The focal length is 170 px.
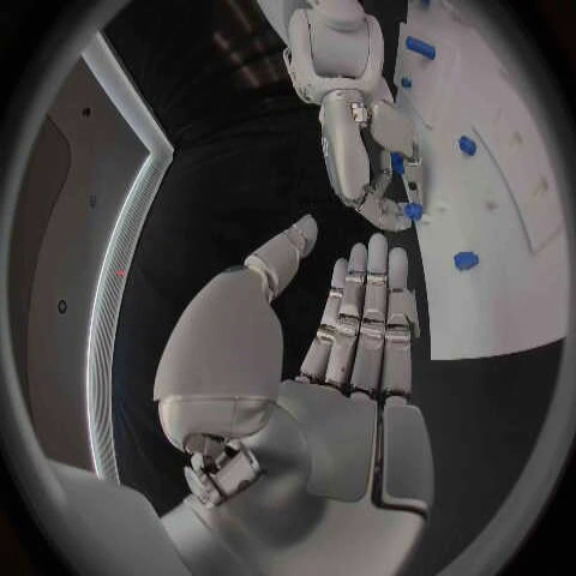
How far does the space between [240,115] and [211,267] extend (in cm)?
134.4

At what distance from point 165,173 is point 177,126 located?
44.3 cm

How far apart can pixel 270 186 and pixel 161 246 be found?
2.728 ft

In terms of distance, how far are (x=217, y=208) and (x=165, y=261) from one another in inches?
17.70

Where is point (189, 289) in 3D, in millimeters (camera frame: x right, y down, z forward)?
(-539, 6, 780)

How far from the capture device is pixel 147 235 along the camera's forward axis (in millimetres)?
1028

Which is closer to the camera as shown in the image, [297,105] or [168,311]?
[168,311]

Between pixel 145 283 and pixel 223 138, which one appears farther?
pixel 223 138

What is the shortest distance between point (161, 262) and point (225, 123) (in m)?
1.270

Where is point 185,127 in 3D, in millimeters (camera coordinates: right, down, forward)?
(-1124, -1381, 1218)

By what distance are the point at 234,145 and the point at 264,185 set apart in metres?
0.592

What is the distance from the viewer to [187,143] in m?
1.338

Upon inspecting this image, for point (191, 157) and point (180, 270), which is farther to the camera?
point (191, 157)

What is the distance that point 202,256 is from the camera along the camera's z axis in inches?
32.56

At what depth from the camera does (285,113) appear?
1149 mm

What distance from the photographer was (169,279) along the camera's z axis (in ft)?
2.720

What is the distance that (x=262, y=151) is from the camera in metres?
1.013

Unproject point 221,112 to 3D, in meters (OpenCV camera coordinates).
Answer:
(-0.684, -1.406, 1.186)

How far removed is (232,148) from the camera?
111.5 cm

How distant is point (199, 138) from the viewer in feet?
4.336

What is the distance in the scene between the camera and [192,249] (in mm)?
858
